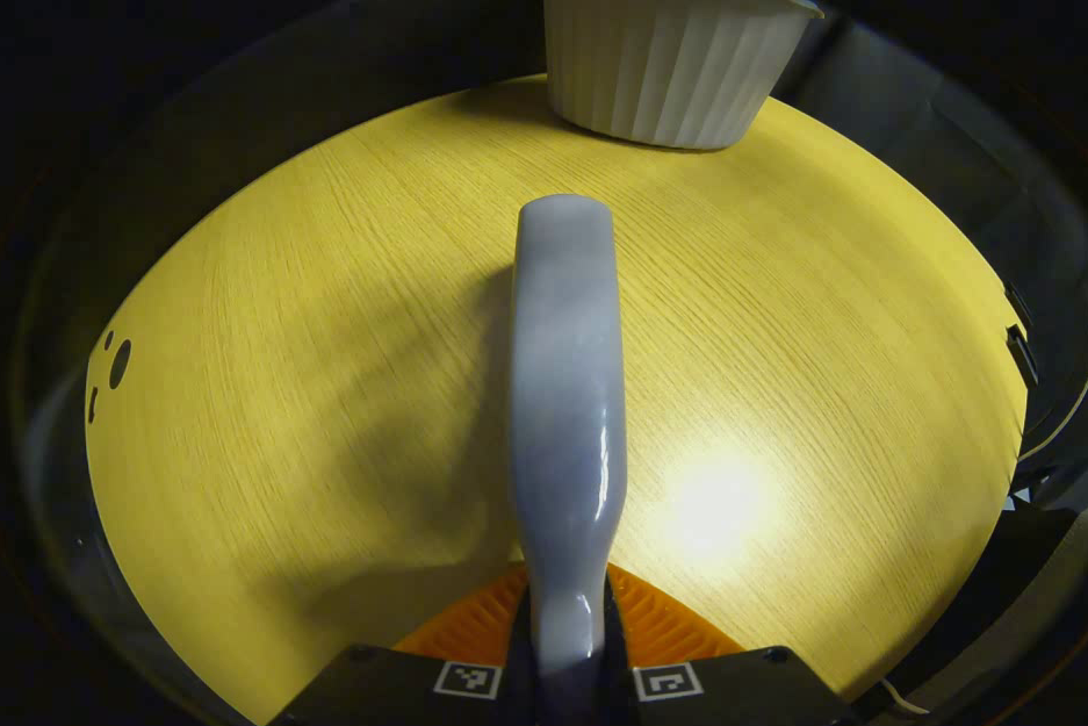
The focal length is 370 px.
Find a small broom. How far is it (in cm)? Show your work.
Position in the image: (568, 388)
Edges: (516, 505), (622, 505)
Span in the image = 622 − 516 = 106 px
Real span ≈ 2.7 cm
Distance from the camera = focal length × real span ÷ span in the image = 370 × 2.7 ÷ 106 = 9.4 cm
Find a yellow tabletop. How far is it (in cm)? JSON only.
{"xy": [294, 388], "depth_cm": 13.1}
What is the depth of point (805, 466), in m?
0.14
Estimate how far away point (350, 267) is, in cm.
14.9
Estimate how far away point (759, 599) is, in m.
0.12
